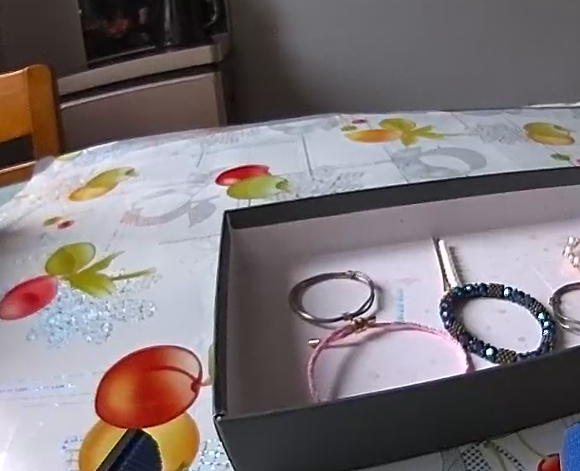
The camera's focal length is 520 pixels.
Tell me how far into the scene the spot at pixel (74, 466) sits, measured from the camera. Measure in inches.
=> ~7.9 in
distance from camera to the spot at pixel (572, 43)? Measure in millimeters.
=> ~1360 mm
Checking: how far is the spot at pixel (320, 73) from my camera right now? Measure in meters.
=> ~1.419 m
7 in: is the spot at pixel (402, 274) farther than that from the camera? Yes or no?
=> yes
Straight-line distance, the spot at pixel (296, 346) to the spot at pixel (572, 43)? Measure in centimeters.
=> ~155.3 cm
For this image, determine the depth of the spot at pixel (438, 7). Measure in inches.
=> ~52.4 in
